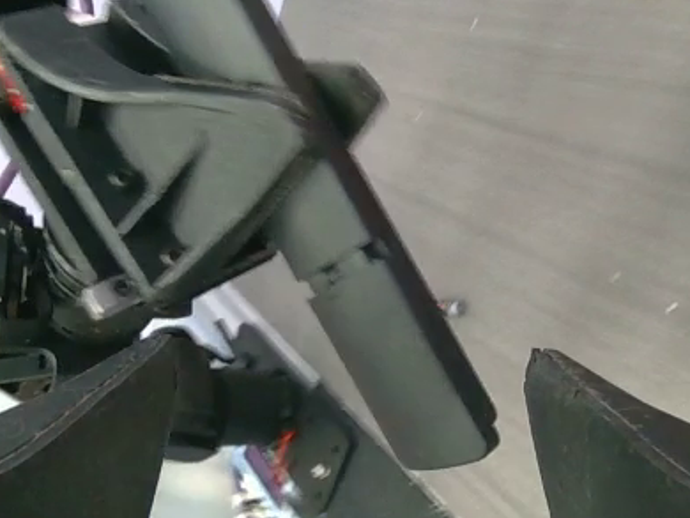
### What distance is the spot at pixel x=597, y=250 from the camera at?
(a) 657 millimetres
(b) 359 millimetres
b

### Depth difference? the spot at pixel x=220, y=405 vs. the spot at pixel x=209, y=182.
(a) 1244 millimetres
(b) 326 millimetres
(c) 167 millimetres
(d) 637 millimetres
b

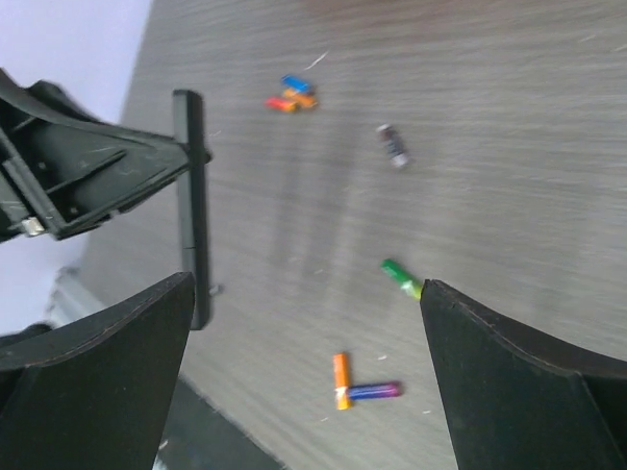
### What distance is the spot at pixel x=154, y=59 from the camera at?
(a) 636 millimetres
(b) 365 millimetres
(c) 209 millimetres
a

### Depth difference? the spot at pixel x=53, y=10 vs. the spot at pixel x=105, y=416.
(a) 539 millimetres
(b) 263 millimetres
a

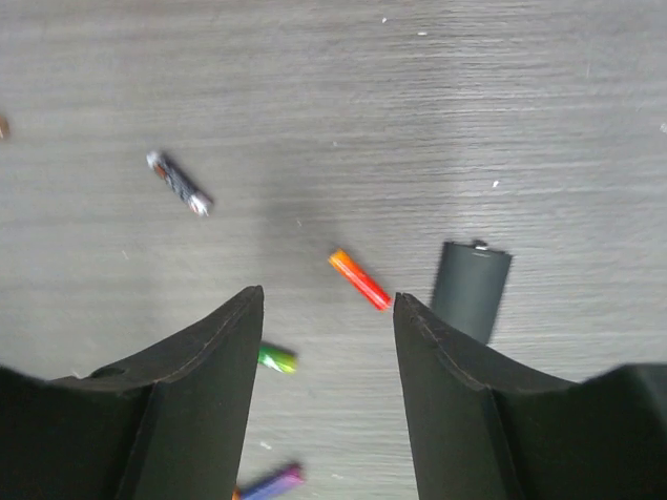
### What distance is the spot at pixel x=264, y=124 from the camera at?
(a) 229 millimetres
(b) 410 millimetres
a

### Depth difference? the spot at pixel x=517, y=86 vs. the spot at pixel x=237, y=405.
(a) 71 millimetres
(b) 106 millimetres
b

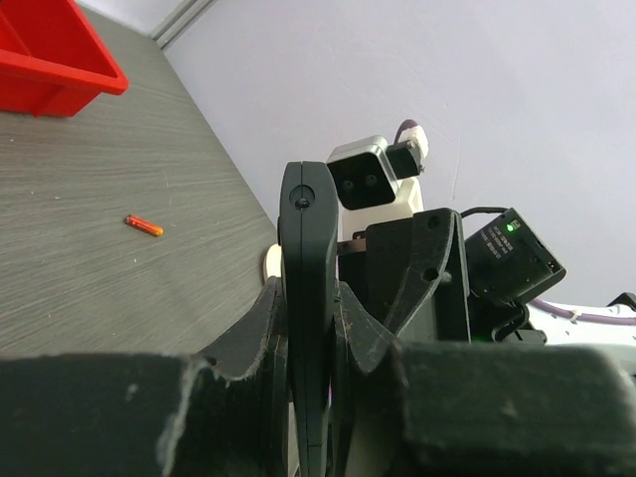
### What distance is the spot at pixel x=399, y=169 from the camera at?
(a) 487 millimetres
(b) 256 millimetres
b

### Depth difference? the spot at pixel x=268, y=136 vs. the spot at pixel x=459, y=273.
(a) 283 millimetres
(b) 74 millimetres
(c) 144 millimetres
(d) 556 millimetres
d

